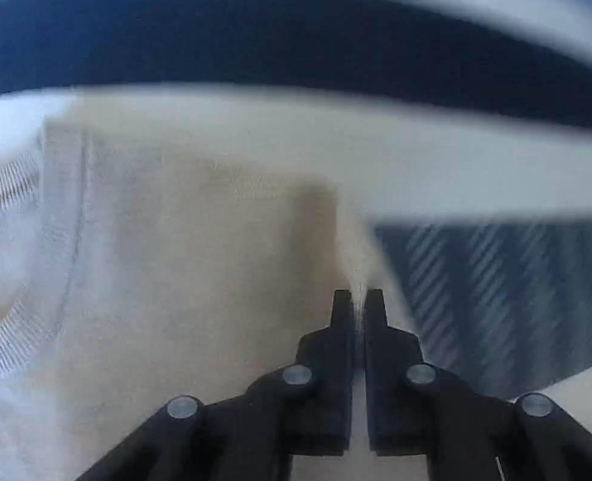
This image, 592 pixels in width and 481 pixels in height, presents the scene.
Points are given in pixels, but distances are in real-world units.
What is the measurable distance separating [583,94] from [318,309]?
29.3 centimetres

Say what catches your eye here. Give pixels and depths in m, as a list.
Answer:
- cream sweater (171, 293): 0.141 m

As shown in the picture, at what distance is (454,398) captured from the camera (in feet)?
0.235

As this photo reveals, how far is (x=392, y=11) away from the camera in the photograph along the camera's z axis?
8.21 inches

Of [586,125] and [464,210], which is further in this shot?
[586,125]

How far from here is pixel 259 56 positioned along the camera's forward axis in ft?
0.599

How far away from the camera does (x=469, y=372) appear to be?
0.163 m

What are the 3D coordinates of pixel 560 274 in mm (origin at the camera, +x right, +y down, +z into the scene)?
(161, 25, 186)

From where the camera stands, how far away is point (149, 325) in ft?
0.445

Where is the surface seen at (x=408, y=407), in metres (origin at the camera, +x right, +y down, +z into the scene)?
(0.024, 0.039, 0.076)

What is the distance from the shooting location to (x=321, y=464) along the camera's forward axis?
13.4cm

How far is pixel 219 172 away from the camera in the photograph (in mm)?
163

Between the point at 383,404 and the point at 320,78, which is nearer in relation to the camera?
the point at 383,404

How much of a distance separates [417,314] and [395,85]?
0.128 m

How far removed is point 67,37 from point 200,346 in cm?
18.8

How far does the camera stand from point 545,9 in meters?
0.254

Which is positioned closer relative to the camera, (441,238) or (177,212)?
(177,212)

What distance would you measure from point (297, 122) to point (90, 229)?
11.1 centimetres
